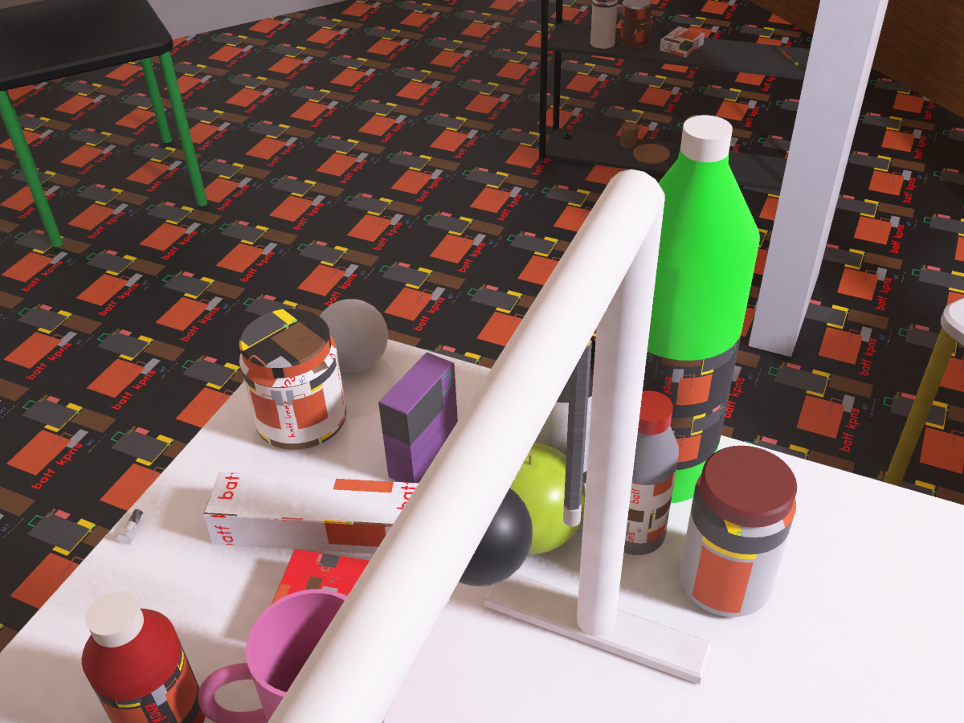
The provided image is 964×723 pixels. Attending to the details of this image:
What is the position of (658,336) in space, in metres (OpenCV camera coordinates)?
(0.121, -0.017, 0.683)

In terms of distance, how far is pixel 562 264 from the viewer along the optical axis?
0.409m

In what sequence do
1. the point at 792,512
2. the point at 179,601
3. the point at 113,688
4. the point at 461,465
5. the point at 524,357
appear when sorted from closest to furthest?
1. the point at 461,465
2. the point at 524,357
3. the point at 113,688
4. the point at 792,512
5. the point at 179,601

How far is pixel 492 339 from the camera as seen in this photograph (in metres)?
2.234

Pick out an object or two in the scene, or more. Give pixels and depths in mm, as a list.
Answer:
- bottle (138, 663): 591 mm

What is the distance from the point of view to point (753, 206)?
2595 millimetres

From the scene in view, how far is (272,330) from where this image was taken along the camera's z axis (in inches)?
31.93

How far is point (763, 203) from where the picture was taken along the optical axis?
2605 mm

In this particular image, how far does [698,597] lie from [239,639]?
33.0 centimetres

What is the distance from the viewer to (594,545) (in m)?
0.627

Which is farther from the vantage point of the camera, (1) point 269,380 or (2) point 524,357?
(1) point 269,380

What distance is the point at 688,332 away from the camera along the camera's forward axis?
67.3cm

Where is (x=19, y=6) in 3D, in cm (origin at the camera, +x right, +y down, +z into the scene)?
(-117.9, -90.7, 253.4)

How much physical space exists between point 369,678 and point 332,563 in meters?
0.463

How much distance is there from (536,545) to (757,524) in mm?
163

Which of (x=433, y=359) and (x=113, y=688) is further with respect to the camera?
(x=433, y=359)

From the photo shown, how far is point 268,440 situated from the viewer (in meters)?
0.842

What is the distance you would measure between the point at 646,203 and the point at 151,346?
1980 mm
